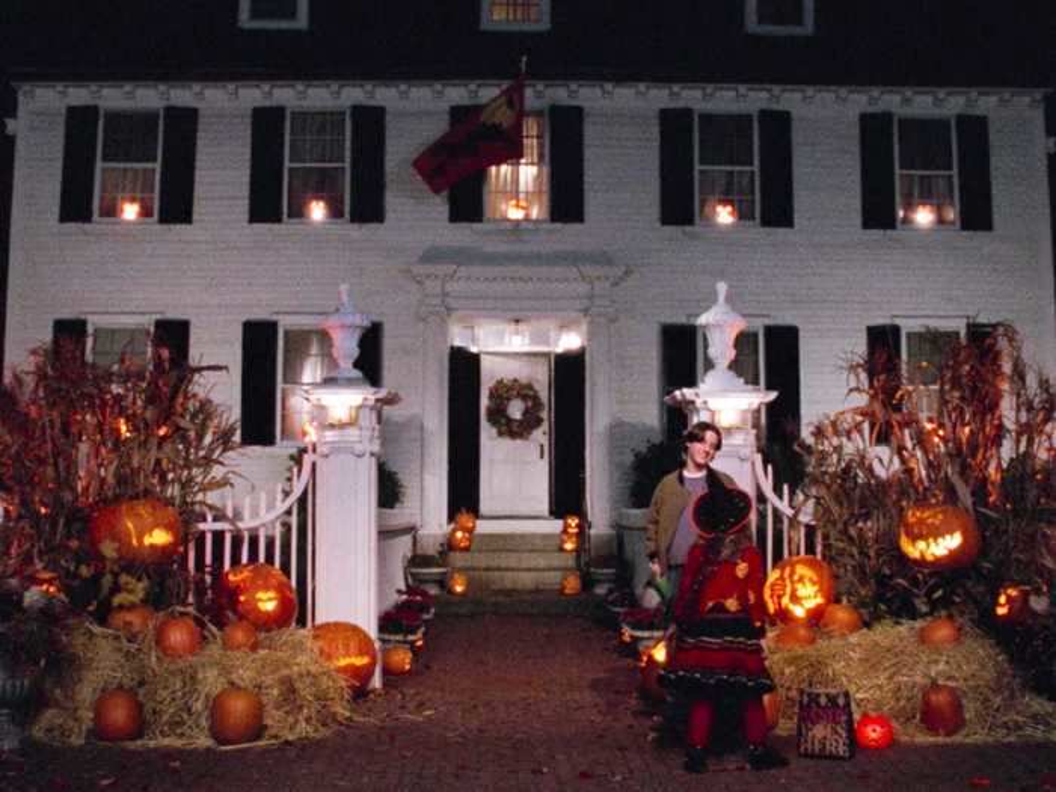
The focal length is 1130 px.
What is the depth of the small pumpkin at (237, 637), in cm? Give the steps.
Edge pixels: (221, 635), (258, 635)
Physical size ≈ 23.3 cm
Size in pixels = 258 − 221 = 37 px
Depth = focal length × physical size / size in pixels = 1130 × 23.3 / 37 = 711.6 cm
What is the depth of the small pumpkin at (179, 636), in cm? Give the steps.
Edge pixels: (155, 636), (203, 636)
Physical size ≈ 28.7 cm
Size in pixels = 203 − 155 = 48 px
Depth = focal length × physical size / size in pixels = 1130 × 28.7 / 48 = 675.6 cm
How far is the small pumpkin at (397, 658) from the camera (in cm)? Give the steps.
Edge pixels: (381, 659), (414, 659)
Physical size ≈ 25.1 cm
Size in pixels = 414 − 381 = 33 px
Depth = focal length × physical size / size in pixels = 1130 × 25.1 / 33 = 859.5 cm
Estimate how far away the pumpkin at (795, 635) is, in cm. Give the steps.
Edge pixels: (774, 634), (817, 637)
Physical size ≈ 28.0 cm
Size in pixels = √((817 − 774)² + (637 − 634)²) = 43 px
Depth = focal length × physical size / size in pixels = 1130 × 28.0 / 43 = 735.8 cm
